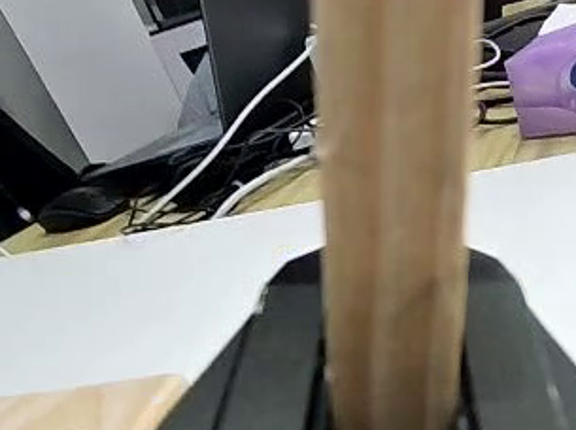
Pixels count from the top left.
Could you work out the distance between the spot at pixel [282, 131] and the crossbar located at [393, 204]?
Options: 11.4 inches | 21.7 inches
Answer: 21.7 inches
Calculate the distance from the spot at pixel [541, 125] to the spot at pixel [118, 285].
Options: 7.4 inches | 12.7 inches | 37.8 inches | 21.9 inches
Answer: 12.7 inches
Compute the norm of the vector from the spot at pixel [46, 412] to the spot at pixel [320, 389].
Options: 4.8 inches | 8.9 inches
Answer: 8.9 inches
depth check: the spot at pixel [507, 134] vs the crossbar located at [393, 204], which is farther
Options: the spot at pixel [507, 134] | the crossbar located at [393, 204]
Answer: the spot at pixel [507, 134]
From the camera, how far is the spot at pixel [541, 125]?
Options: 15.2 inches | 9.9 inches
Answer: 15.2 inches
